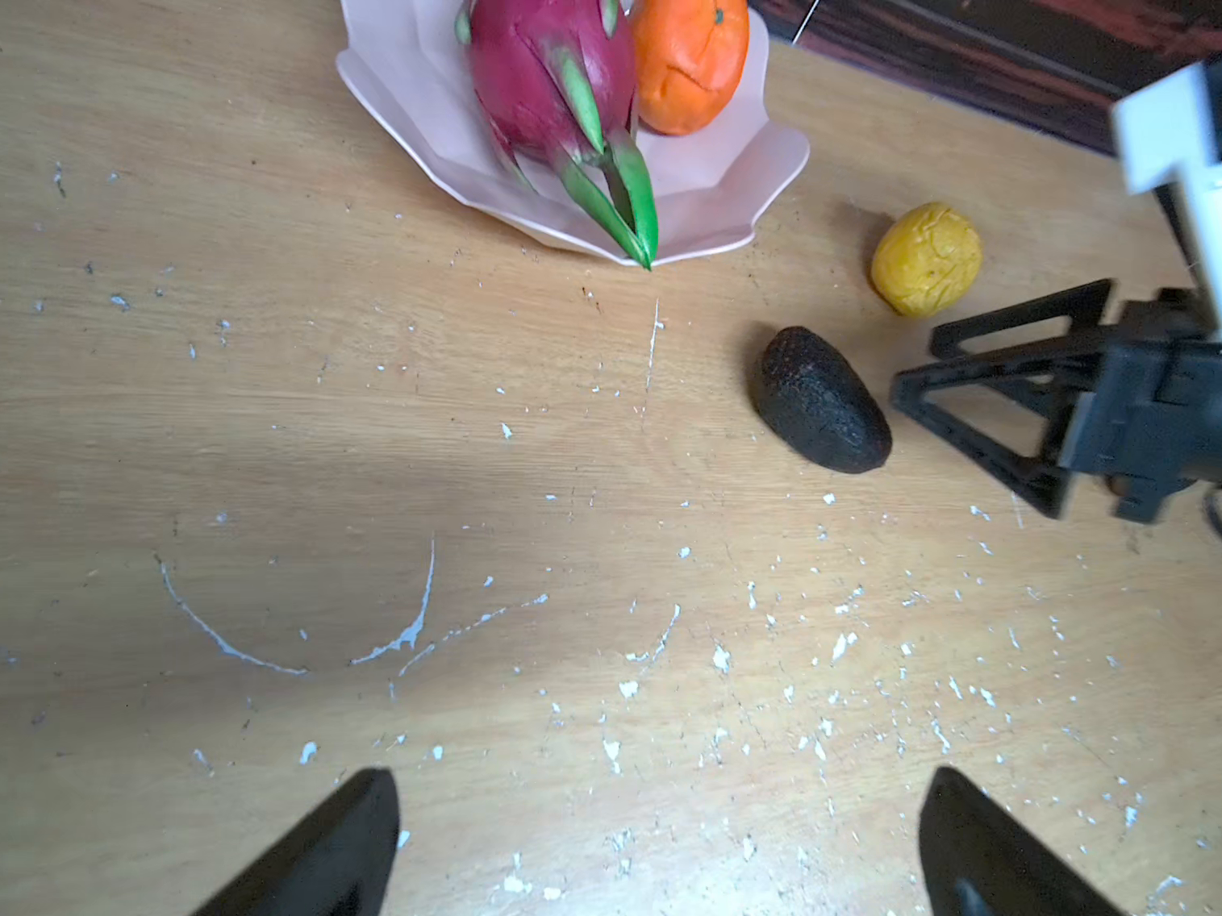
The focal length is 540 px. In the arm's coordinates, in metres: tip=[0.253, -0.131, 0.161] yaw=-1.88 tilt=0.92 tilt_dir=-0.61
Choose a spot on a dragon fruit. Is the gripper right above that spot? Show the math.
Dragon fruit: at (549, 52)
Going straight down, the gripper lands at: (506, 756)
Offset right in the image ≈ -0.022 m (as if seen from straight overhead; perspective puts the point's pixel right of the landing spot)
Offset up in the image ≈ 0.265 m
Image right, in the arm's axes = (cos(yaw), sin(yaw)) = (cos(-1.88), sin(-1.88)) = (-0.304, -0.953)
Image up, in the arm's axes = (-sin(yaw), cos(yaw)) = (0.953, -0.304)
Move = offset right × image right + offset up × image up = -0.022 × (-0.304, -0.953) + 0.265 × (0.953, -0.304) = (0.259, -0.060) m
Goal = tip + move = (0.253, -0.131) + (0.259, -0.060) = (0.512, -0.191) m
Length of the move = √(0.259² + (-0.060)²) = 0.266 m
Lined up (within 0.02 m)? 0.266 ≥ 0.02, so no
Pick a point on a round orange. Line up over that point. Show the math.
Round orange: at (689, 35)
Going straight down, the gripper lands at: (506, 756)
Offset right in the image ≈ 0.044 m
Offset up in the image ≈ 0.307 m
Image right, in the arm's axes = (cos(yaw), sin(yaw)) = (cos(-1.88), sin(-1.88)) = (-0.304, -0.953)
Image up, in the arm's axes = (-sin(yaw), cos(yaw)) = (0.953, -0.304)
Move = offset right × image right + offset up × image up = 0.044 × (-0.304, -0.953) + 0.307 × (0.953, -0.304) = (0.279, -0.135) m
Goal = tip + move = (0.253, -0.131) + (0.279, -0.135) = (0.532, -0.266) m
Length of the move = √(0.279² + (-0.135)²) = 0.310 m
Lined up before moving (within 0.02 m)? 0.310 ≥ 0.02, so no
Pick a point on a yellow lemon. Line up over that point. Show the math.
Yellow lemon: at (926, 264)
Going straight down, the gripper lands at: (506, 756)
Offset right in the image ≈ 0.237 m
Offset up in the image ≈ 0.274 m
Image right, in the arm's axes = (cos(yaw), sin(yaw)) = (cos(-1.88), sin(-1.88)) = (-0.304, -0.953)
Image up, in the arm's axes = (-sin(yaw), cos(yaw)) = (0.953, -0.304)
Move = offset right × image right + offset up × image up = 0.237 × (-0.304, -0.953) + 0.274 × (0.953, -0.304) = (0.189, -0.309) m
Goal = tip + move = (0.253, -0.131) + (0.189, -0.309) = (0.442, -0.440) m
Length of the move = √(0.189² + (-0.309)²) = 0.362 m
Lined up before moving (within 0.02 m)? 0.362 ≥ 0.02, so no
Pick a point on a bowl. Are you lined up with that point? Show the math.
Bowl: at (721, 172)
Going straight down, the gripper lands at: (506, 756)
Offset right in the image ≈ 0.090 m
Offset up in the image ≈ 0.299 m
Image right, in the arm's axes = (cos(yaw), sin(yaw)) = (cos(-1.88), sin(-1.88)) = (-0.304, -0.953)
Image up, in the arm's axes = (-sin(yaw), cos(yaw)) = (0.953, -0.304)
Move = offset right × image right + offset up × image up = 0.090 × (-0.304, -0.953) + 0.299 × (0.953, -0.304) = (0.258, -0.177) m
Goal = tip + move = (0.253, -0.131) + (0.258, -0.177) = (0.511, -0.308) m
Length of the move = √(0.258² + (-0.177)²) = 0.313 m
Lined up (within 0.02 m)? 0.313 ≥ 0.02, so no
